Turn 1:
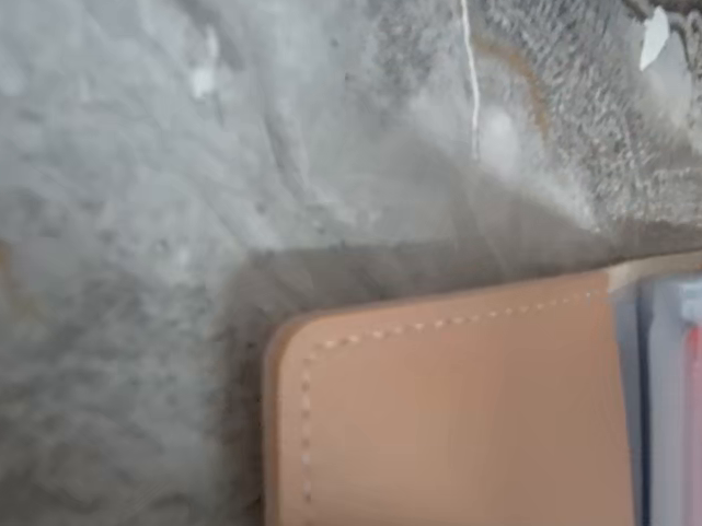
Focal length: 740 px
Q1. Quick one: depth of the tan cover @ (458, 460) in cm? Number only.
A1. 9.6

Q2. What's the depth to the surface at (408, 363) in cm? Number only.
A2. 9.1

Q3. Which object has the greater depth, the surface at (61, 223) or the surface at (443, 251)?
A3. surface at (443, 251)

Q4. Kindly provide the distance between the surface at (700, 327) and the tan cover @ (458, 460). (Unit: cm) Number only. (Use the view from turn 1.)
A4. 5.5

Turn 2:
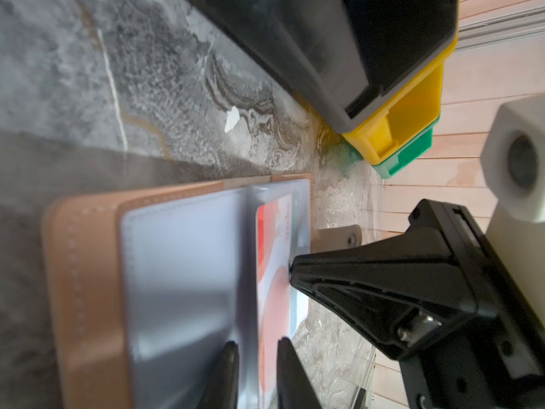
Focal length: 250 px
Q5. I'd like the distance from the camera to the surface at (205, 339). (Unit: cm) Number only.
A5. 9.0

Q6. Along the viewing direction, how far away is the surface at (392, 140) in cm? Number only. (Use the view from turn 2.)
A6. 24.7

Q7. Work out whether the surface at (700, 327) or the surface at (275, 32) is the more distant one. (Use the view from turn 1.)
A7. surface at (700, 327)

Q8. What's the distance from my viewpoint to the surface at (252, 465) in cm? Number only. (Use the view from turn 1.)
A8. 8.3

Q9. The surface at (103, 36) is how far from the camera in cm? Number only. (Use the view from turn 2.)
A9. 6.2

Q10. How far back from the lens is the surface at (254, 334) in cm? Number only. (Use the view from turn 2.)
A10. 11.2

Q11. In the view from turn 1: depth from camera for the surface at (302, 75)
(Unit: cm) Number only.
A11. 8.6

